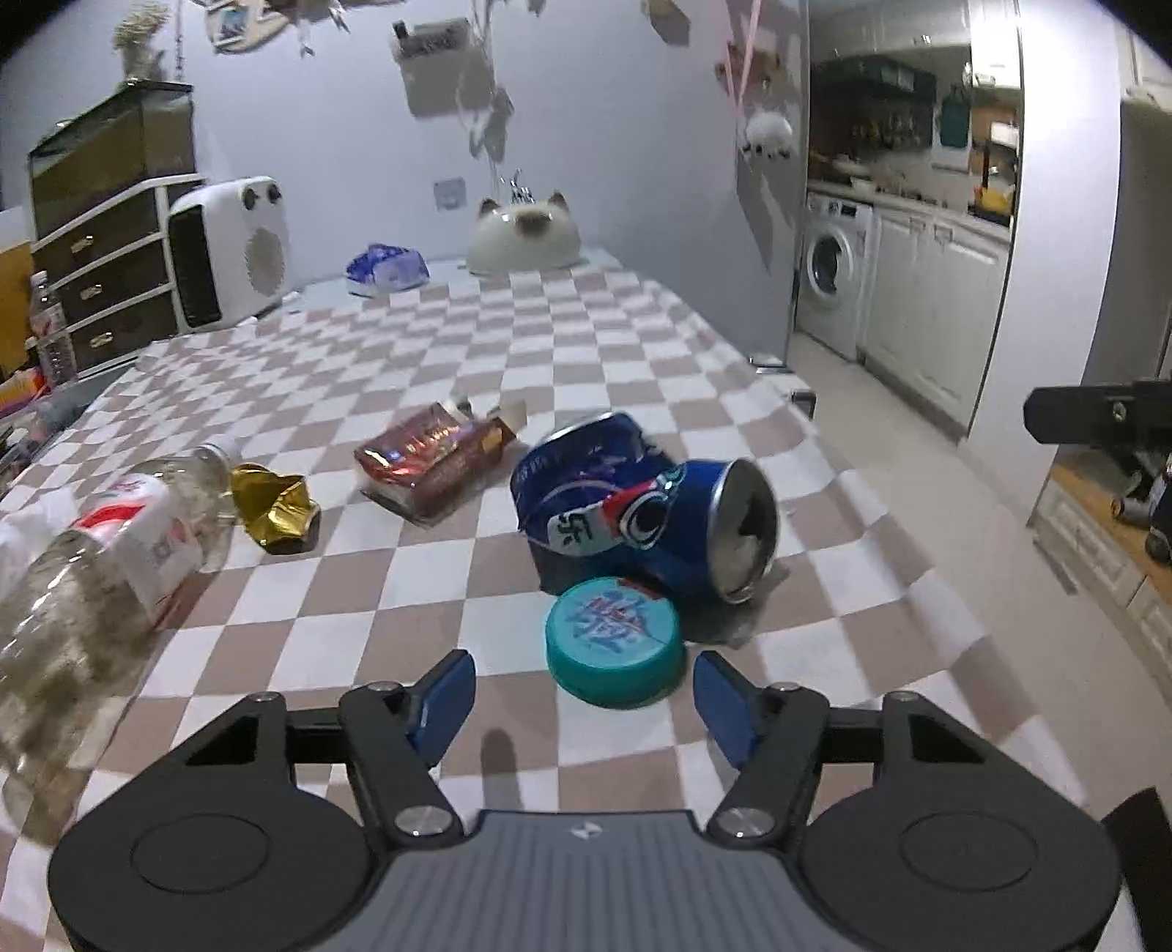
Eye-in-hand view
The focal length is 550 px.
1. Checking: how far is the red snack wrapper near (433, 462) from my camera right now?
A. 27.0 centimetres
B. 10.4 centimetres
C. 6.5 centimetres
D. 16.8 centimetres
A
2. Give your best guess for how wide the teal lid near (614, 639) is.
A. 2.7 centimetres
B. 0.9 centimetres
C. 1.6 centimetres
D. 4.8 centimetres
D
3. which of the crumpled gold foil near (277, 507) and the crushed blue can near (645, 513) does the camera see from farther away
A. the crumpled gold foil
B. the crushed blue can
A
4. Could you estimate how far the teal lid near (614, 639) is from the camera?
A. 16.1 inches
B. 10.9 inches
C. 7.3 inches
C
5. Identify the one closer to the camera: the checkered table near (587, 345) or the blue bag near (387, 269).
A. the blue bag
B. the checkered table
B
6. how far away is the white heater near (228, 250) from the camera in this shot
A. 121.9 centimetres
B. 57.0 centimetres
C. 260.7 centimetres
B
